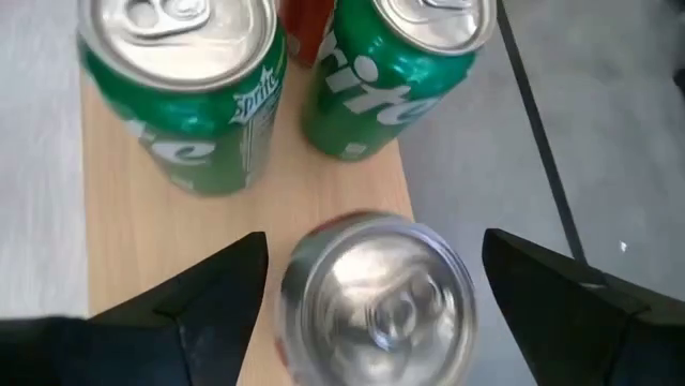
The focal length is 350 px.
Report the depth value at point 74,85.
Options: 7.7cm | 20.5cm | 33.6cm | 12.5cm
33.6cm
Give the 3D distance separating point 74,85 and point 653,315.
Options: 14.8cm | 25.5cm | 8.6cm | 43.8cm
43.8cm
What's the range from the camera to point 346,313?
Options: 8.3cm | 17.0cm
8.3cm
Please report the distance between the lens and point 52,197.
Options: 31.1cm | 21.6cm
31.1cm
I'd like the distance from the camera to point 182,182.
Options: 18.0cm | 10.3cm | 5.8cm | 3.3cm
18.0cm
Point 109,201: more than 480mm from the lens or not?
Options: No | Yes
No
